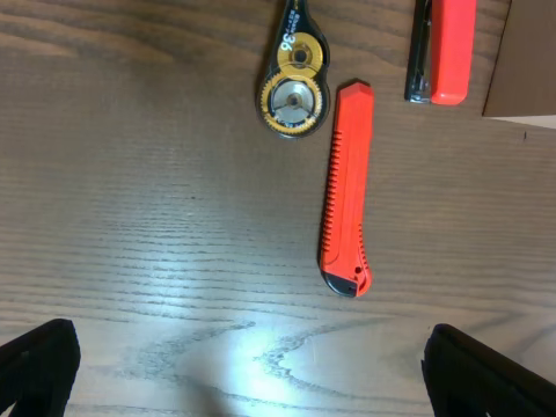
Input: Suppose a toss meant for the stapler near (440, 52) hit the red utility knife near (343, 262) instead. Did it go wide to the left or right of the target, as seen by the camera?
Output: Left.
Input: From the camera's angle, does the red utility knife near (343, 262) head right if it's pushed away from the stapler near (440, 52)?
Output: No.
